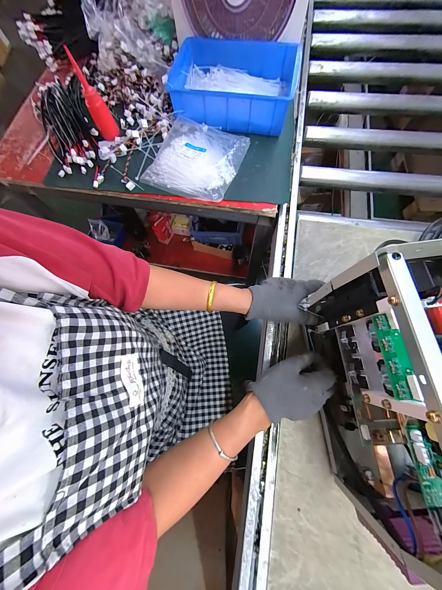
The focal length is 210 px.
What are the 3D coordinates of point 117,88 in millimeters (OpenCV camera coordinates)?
(-282, -560, 575)

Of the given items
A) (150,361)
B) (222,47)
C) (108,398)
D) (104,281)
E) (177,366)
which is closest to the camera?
(108,398)

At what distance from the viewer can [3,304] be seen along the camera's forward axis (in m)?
0.182

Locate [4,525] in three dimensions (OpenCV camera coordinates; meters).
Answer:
(-0.159, 0.169, 0.156)

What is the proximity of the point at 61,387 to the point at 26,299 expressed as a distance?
3.54 inches

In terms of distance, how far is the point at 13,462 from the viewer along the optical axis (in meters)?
0.169

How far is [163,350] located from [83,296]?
24.0 centimetres

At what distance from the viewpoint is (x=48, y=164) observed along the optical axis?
0.550 meters

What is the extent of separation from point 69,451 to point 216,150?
600 mm

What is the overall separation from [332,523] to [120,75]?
1080 millimetres

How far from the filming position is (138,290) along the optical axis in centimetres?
36.1

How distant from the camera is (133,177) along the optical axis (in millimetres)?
516

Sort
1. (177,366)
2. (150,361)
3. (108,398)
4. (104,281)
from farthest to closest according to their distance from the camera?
(177,366) > (150,361) > (104,281) > (108,398)

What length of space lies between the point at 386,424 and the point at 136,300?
410mm

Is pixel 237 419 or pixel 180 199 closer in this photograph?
pixel 237 419

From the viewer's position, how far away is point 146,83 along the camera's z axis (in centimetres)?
55.9

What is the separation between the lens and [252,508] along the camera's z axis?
0.338 metres

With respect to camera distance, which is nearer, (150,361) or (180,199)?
(150,361)

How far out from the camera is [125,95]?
1.870 feet

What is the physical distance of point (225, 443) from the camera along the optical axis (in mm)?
308

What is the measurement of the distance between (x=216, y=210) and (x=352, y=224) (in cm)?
31.5

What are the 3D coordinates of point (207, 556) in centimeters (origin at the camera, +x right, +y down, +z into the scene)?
(-3.1, 60.8, 49.2)

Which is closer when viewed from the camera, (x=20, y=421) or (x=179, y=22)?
(x=20, y=421)
